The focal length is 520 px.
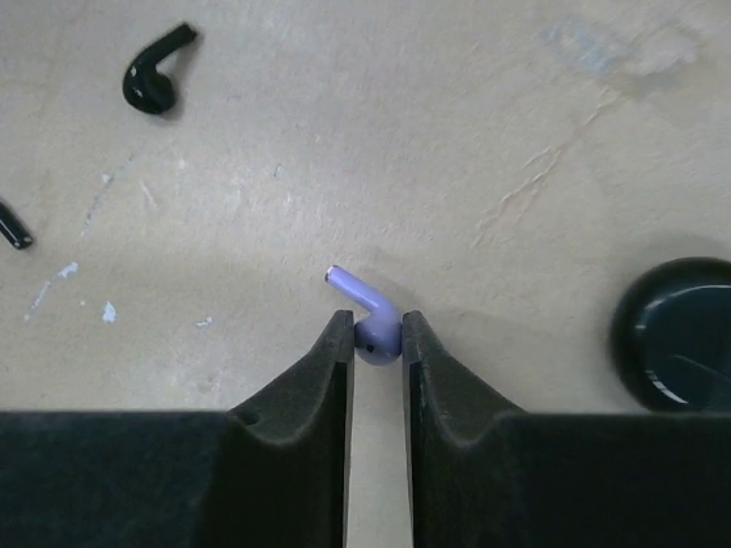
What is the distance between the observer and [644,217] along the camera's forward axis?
155mm

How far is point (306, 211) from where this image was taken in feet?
0.566

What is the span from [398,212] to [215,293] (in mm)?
70

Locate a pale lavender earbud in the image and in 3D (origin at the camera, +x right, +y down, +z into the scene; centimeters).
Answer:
(373,321), at (0.2, 1.4, 15.3)

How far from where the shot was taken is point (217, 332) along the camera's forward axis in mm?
181

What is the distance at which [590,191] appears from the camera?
0.515ft

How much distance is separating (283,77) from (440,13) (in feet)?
0.179

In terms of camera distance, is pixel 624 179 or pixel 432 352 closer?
pixel 432 352

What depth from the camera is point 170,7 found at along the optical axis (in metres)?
0.174

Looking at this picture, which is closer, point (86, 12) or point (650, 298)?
point (650, 298)

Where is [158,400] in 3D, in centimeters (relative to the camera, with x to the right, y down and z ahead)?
(-7.5, 4.6, 18.8)

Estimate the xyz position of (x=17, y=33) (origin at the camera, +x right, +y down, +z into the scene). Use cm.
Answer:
(-12.4, -8.6, 18.4)

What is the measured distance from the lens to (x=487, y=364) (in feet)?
0.548

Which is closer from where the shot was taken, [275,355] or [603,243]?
[603,243]

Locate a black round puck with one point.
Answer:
[702,332]

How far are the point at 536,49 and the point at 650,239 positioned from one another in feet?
0.227

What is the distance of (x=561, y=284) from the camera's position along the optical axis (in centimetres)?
16.1

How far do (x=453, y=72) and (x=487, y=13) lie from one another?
0.021 m

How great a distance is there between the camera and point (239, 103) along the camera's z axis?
173 millimetres
